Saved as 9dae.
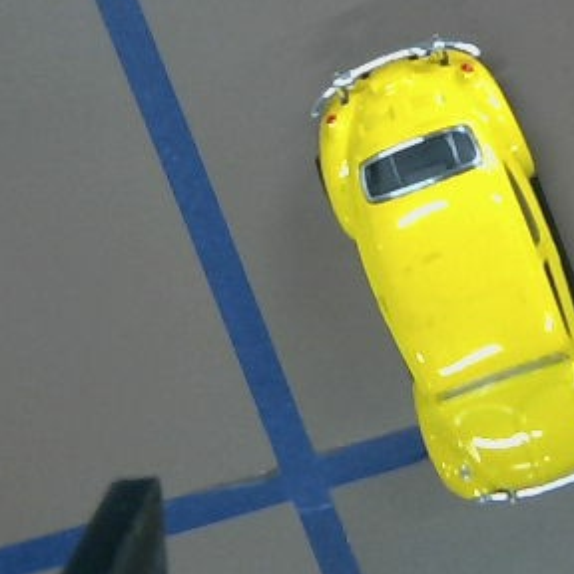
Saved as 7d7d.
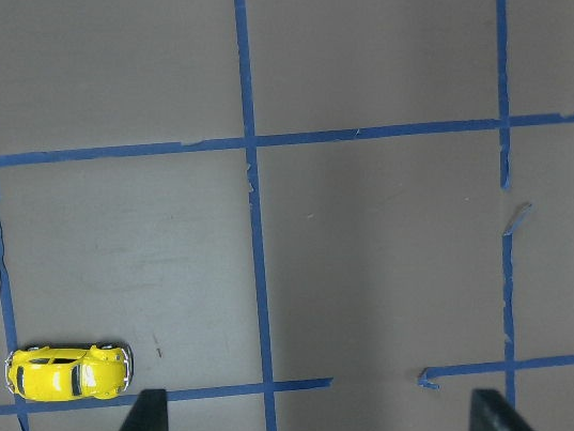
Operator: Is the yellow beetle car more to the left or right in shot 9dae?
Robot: right
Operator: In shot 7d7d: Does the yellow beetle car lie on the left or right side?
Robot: left
